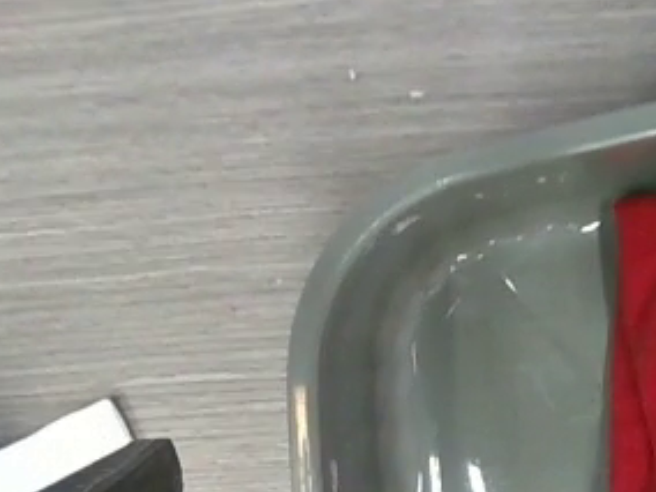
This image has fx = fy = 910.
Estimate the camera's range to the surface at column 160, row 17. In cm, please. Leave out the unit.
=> 31.3
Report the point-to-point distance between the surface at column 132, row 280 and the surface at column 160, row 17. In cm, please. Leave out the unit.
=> 8.6
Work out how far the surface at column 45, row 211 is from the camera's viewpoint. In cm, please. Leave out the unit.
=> 32.0
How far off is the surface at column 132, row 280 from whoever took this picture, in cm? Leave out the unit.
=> 31.3
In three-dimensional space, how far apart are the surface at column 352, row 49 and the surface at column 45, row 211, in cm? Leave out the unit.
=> 11.6
